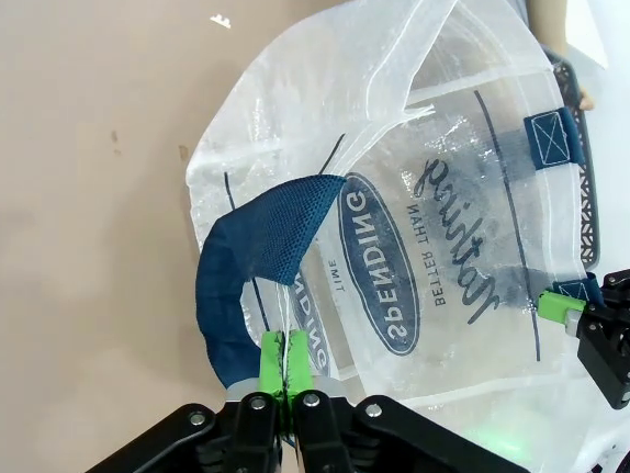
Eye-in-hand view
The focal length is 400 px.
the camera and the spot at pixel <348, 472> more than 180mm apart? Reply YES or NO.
NO.
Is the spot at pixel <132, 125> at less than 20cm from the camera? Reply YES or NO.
NO.
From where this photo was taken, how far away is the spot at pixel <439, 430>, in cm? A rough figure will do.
9cm.
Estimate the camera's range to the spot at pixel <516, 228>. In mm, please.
212mm.
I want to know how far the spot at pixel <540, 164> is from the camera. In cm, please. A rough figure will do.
19cm.
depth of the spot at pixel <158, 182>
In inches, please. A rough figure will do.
12in.
